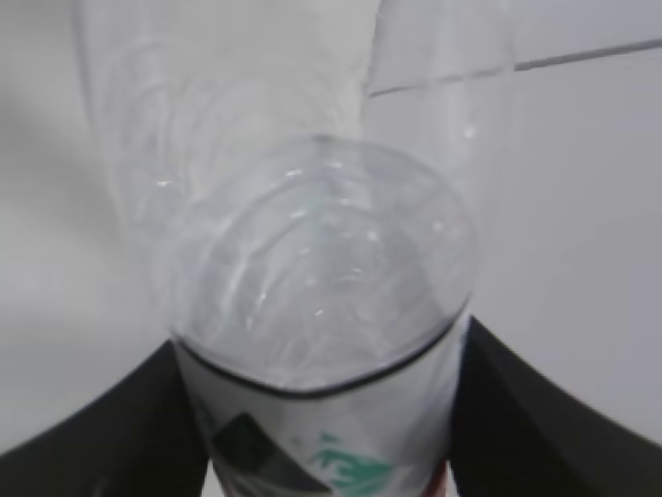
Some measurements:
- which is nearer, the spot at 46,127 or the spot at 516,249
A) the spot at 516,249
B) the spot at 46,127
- B) the spot at 46,127
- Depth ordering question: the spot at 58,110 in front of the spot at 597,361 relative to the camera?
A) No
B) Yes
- B) Yes
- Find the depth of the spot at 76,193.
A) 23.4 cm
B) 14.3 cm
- A) 23.4 cm
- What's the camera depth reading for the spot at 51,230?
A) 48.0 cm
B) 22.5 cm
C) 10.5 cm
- B) 22.5 cm
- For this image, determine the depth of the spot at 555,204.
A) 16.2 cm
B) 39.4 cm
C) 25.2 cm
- B) 39.4 cm
